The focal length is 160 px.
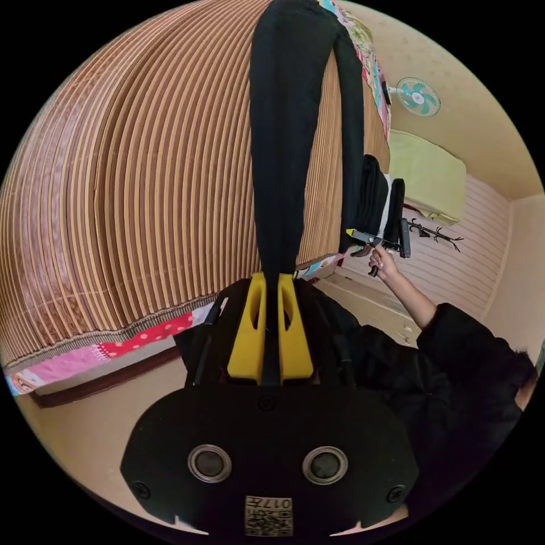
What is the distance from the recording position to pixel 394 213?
0.613 metres

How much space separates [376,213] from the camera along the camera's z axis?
532 millimetres
